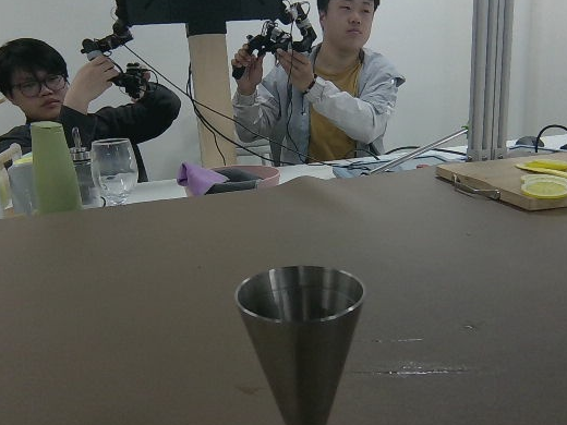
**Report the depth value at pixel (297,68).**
I'd estimate 146.5 centimeters.

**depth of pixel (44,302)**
Around 46.7 centimeters.

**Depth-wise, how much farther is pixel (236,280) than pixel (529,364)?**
15.7 centimeters farther.

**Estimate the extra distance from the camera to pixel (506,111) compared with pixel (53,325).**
Approximately 47.5 centimeters.

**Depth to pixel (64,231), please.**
Looks like 67.8 centimeters.

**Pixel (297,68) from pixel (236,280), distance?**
I'd say 109.3 centimeters.

